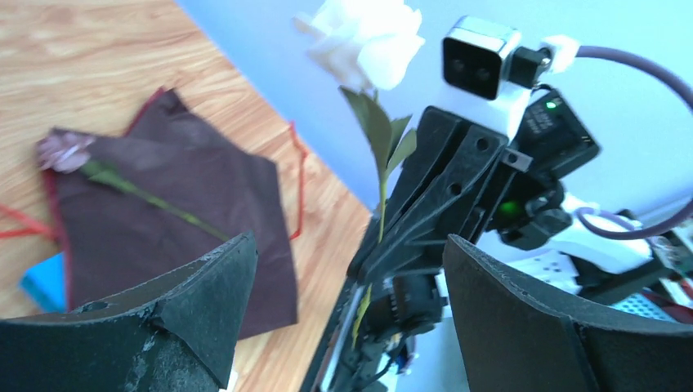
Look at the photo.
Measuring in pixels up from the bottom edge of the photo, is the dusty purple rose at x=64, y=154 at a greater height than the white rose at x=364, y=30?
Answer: no
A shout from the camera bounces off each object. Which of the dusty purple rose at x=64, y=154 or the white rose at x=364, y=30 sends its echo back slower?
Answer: the dusty purple rose
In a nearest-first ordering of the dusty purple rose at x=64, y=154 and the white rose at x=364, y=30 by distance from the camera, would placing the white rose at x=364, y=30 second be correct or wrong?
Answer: wrong
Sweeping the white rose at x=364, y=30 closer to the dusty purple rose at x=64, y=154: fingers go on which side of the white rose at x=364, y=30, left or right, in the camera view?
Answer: right
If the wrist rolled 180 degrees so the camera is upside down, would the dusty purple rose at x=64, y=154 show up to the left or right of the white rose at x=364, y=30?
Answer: right
